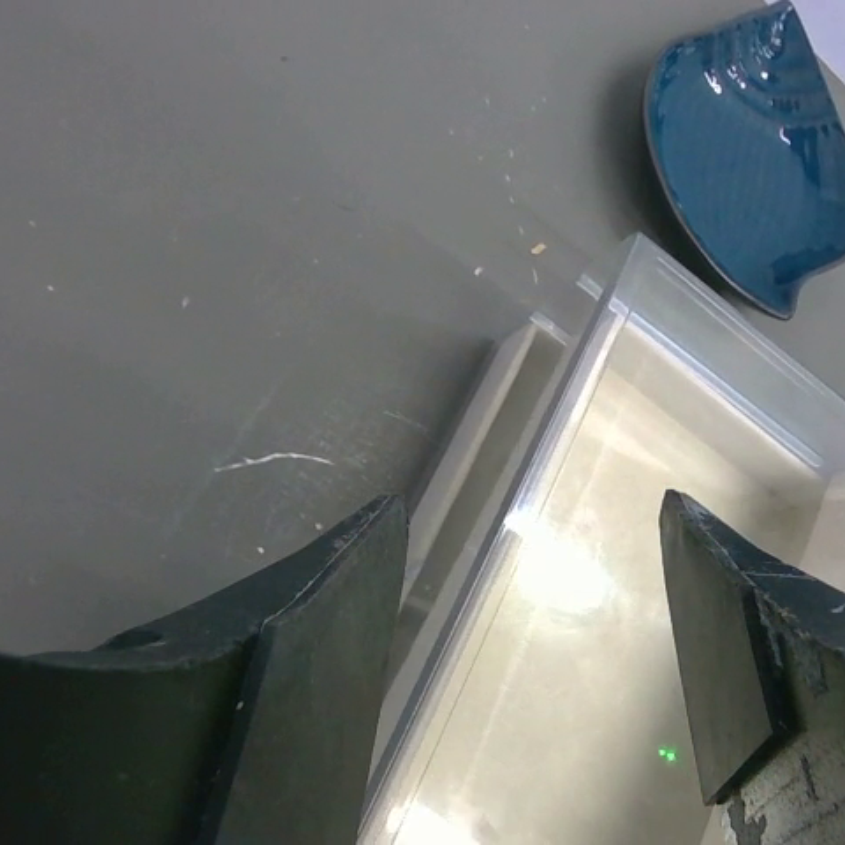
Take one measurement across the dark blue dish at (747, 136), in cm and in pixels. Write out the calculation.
True size ≈ 14.6 cm
Edge pixels: (704, 34), (803, 282)
Size in pixels = √((803 - 704)² + (282 - 34)²) = 267 px
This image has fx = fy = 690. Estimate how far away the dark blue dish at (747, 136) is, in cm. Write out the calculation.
Distance = focal length × true size / size in pixels = 690 × 14.6 / 267 = 37.7 cm
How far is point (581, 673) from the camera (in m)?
0.237
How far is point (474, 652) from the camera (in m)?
0.198
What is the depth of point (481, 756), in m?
0.214
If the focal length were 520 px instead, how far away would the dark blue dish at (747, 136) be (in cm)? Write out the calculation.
Distance = focal length × true size / size in pixels = 520 × 14.6 / 267 = 28.4 cm
